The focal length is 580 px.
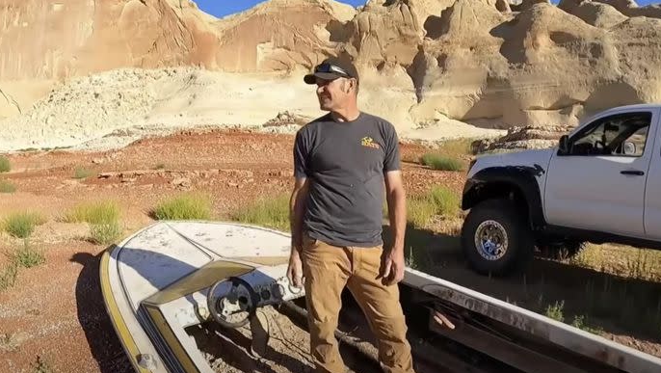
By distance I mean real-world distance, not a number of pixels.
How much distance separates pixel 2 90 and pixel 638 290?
5714cm

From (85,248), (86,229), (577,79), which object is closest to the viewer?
(85,248)

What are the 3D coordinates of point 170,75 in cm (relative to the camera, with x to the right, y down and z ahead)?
(-1469, -1015, 5297)

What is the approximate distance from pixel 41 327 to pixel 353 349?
300 cm

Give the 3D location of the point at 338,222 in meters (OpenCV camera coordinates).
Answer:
(0.04, 0.19, 3.11)

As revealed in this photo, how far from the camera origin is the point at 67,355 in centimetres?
478

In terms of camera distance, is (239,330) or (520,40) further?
(520,40)

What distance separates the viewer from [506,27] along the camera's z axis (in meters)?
44.0

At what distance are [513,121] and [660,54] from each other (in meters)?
10.1

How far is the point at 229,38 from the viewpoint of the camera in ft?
180

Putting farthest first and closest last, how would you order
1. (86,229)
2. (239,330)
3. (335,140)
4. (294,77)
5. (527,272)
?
(294,77) > (86,229) > (527,272) > (239,330) > (335,140)

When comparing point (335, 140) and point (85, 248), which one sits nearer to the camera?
point (335, 140)

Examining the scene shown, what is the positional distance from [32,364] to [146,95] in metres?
48.1

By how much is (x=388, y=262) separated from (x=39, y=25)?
5958cm

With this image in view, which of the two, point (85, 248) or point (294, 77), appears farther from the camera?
point (294, 77)

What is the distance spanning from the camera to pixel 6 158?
972 inches

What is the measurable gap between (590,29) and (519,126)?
9080 millimetres

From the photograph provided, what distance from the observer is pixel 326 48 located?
174 ft

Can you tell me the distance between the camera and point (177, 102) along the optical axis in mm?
47246

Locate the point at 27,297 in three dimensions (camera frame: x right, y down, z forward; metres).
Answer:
(-3.24, 1.18, 6.19)

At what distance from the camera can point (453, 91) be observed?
43.1 metres

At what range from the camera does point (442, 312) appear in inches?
167

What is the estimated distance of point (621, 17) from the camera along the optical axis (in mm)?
43472
